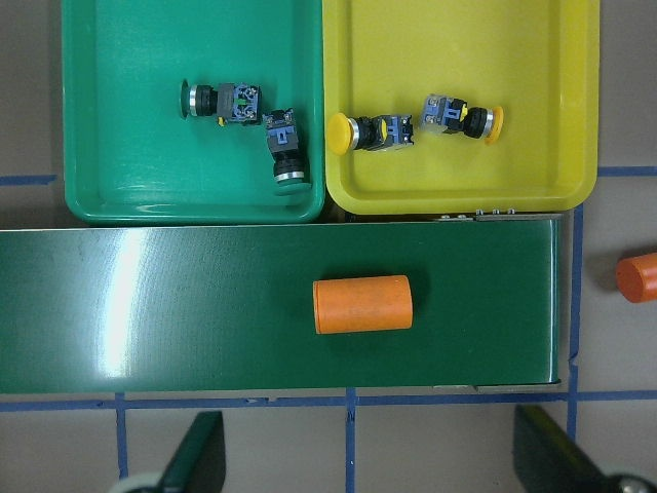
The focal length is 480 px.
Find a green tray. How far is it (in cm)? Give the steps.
Location: (142, 164)
Opposite edges: (64, 111), (322, 111)
Apparent span = 322 − 64 = 258 px
Physical span ≈ 25.0 cm
Depth = focal length × physical span ÷ apparent span = 480 × 25.0 ÷ 258 = 46.5 cm
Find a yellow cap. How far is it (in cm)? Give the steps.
Location: (339, 128)
Opposite edges: (339, 113), (339, 154)
Apparent span = 154 − 113 = 41 px
Physical span ≈ 3.7 cm
Depth = focal length × physical span ÷ apparent span = 480 × 3.7 ÷ 41 = 43.3 cm
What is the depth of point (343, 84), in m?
0.467
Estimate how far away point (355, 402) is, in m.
0.509
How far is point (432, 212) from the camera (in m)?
0.466
